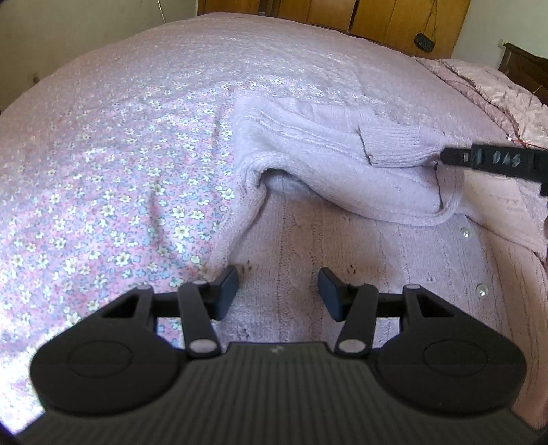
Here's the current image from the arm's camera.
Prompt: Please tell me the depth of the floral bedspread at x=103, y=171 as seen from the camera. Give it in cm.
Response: 18.6 cm from the camera.

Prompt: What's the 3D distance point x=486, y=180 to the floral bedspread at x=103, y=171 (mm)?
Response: It comes to 513 mm.

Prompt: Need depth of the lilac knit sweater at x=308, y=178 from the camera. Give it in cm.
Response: It's about 19.7 cm away.

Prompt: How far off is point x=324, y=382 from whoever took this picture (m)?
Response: About 0.047 m.

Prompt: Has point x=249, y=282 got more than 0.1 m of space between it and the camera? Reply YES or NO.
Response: YES

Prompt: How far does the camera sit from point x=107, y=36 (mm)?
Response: I'd estimate 1258 mm.

